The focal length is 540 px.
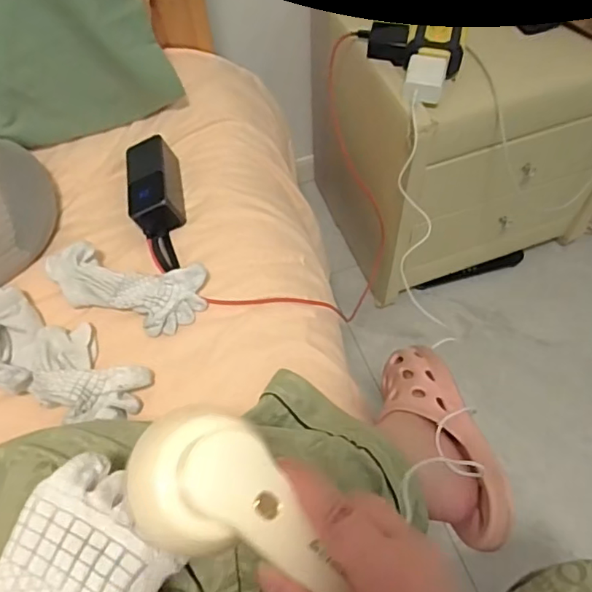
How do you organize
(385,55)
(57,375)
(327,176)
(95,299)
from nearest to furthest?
1. (57,375)
2. (95,299)
3. (385,55)
4. (327,176)

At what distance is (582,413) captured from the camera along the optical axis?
3.245 ft

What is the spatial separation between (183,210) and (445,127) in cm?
38.3

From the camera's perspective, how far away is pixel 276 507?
0.848ft

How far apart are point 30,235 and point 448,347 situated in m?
0.801

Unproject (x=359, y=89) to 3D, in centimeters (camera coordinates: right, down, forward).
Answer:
(10.1, -32.8, 85.8)

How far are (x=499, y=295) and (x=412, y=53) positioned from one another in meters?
0.595

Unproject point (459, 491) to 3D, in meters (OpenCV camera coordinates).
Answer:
(0.156, 0.186, 0.515)

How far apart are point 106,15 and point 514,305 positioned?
0.932 m

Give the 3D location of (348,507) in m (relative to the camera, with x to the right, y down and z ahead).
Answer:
(0.024, 0.099, 0.253)

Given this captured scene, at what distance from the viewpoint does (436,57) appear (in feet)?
2.481

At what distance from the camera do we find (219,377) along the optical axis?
564 mm

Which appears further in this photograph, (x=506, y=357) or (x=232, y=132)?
(x=506, y=357)

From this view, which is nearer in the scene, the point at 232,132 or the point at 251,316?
the point at 251,316

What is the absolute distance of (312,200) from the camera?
1.321 metres

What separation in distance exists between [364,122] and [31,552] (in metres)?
0.768

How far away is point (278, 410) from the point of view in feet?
1.759

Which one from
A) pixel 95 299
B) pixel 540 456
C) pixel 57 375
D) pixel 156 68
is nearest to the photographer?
pixel 57 375

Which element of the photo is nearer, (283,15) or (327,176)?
(283,15)

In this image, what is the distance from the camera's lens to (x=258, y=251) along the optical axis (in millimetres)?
671

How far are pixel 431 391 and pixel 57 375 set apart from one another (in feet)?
1.290

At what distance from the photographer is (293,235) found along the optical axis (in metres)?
0.712

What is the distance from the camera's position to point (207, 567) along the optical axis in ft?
1.251
